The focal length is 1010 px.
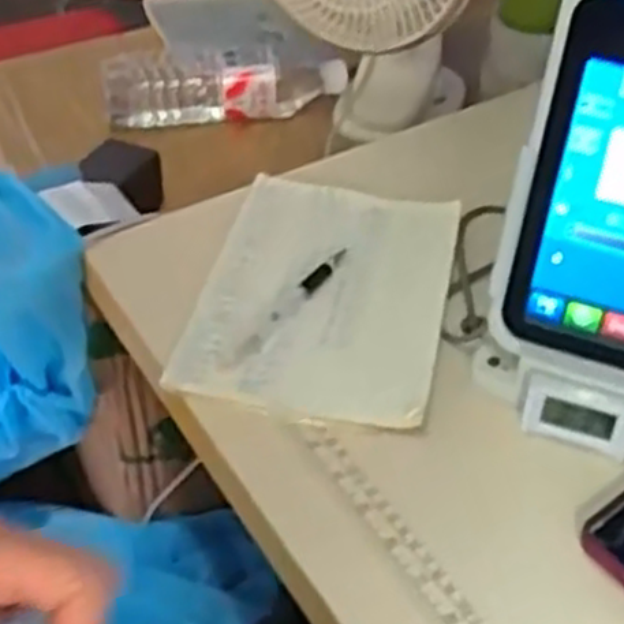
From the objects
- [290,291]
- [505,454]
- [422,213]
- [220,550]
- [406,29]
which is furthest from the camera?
[220,550]

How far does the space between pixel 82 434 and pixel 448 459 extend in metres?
0.41

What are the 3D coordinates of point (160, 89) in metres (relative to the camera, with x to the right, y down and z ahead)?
(-0.140, -0.206, 0.928)

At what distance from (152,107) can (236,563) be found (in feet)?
1.41

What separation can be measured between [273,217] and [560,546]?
0.965 feet

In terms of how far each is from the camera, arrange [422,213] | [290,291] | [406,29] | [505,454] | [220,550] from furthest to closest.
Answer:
[220,550] > [406,29] > [422,213] > [290,291] > [505,454]

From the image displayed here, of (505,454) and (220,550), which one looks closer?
(505,454)

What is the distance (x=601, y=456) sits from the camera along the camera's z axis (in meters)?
0.57

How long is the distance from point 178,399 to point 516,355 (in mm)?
204

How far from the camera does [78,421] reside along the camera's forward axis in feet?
2.90

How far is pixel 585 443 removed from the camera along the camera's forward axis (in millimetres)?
580

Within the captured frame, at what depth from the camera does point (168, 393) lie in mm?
612

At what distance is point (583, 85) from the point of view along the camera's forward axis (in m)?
0.53

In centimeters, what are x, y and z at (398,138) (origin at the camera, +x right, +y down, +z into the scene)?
(7.3, -14.6, 84.1)

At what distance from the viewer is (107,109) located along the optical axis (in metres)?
0.92

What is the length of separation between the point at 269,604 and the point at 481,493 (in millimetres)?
420

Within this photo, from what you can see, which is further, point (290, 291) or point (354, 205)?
point (354, 205)

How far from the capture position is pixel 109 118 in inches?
36.65

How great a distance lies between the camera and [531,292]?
1.920 ft

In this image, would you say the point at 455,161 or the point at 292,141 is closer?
the point at 455,161

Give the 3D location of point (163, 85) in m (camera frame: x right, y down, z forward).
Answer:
(-0.137, -0.209, 0.926)

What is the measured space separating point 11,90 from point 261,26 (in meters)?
0.28

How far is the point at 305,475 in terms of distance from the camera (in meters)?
0.61
